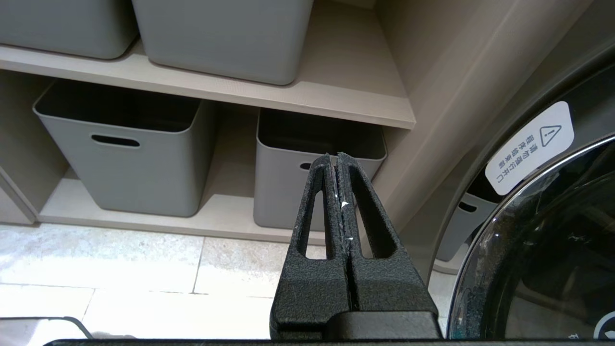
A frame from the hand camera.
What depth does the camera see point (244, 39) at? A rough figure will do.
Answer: 0.43 m
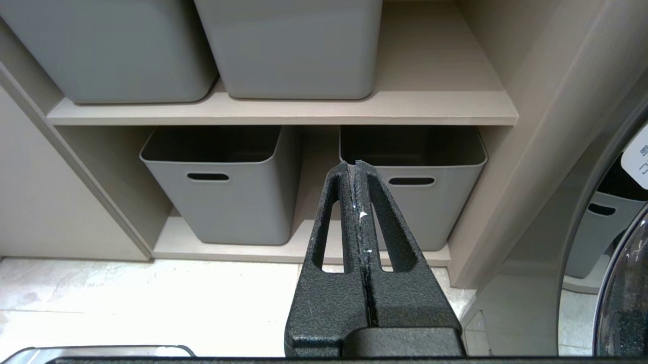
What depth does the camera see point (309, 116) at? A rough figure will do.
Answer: 0.49 m
